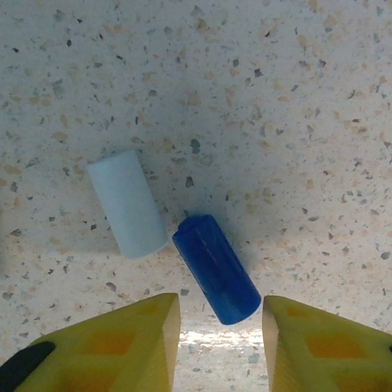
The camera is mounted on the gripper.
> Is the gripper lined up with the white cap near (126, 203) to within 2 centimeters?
no
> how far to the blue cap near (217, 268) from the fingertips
roughly 1.3 centimeters
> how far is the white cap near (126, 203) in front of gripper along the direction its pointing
roughly 1.5 centimeters
